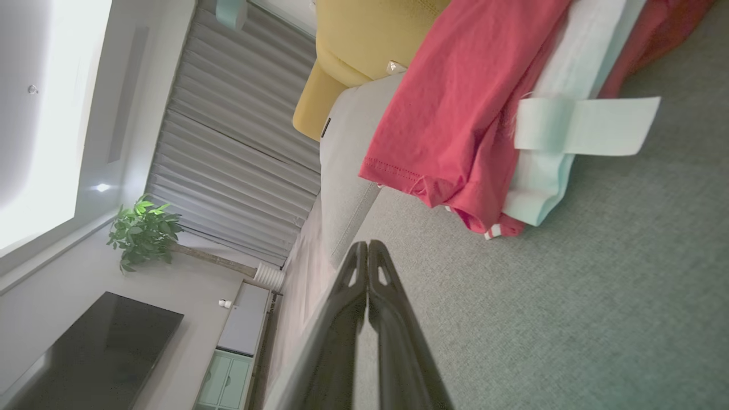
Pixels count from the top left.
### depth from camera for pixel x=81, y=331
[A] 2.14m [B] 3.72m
A

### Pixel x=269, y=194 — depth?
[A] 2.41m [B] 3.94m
B

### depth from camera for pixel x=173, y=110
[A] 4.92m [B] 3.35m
B

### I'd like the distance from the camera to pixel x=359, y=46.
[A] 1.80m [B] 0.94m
B

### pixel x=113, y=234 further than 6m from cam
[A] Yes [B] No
B

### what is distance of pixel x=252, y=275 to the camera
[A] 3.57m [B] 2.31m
A

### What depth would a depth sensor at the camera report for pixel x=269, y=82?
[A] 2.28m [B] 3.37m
B

